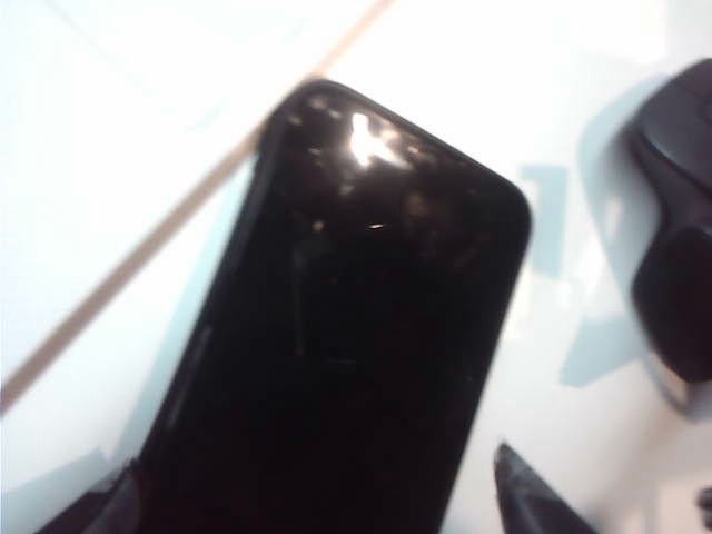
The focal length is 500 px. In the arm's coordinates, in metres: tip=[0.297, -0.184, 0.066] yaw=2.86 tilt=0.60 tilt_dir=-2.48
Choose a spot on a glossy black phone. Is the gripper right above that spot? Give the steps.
Glossy black phone: pixel (317, 412)
Going straight down, the gripper lands at: (279, 417)
Offset right in the image ≈ 0.009 m
Offset up in the image ≈ 0.001 m
Image right, in the arm's axes = (cos(yaw), sin(yaw)) = (cos(2.86), sin(2.86)) = (-0.961, 0.278)
Image up, in the arm's axes = (-sin(yaw), cos(yaw)) = (-0.278, -0.961)
Move = offset right · image right + offset up · image up = 0.009 · (-0.961, 0.278) + 0.001 · (-0.278, -0.961) = (-0.009, 0.002) m
New position = tip + move = (0.297, -0.184) + (-0.009, 0.002) = (0.288, -0.182) m
Distance to move = √((-0.009)² + 0.002²) = 0.009 m
Lined up (within 0.02 m)? 0.009 < 0.02, so yes
